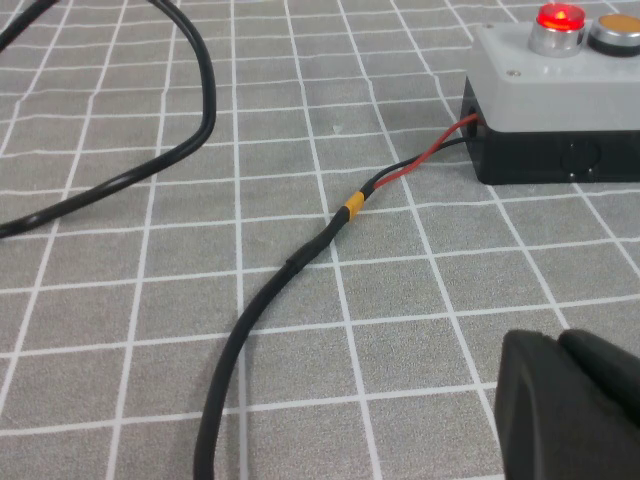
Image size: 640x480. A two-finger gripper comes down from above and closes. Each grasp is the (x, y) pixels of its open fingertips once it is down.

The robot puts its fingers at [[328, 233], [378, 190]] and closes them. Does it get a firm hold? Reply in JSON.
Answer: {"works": false, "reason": "slips"}

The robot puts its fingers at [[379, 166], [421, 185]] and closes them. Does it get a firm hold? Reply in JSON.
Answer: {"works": false, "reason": "misses"}

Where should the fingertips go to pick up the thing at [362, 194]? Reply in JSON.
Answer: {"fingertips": [[318, 214], [361, 236]]}

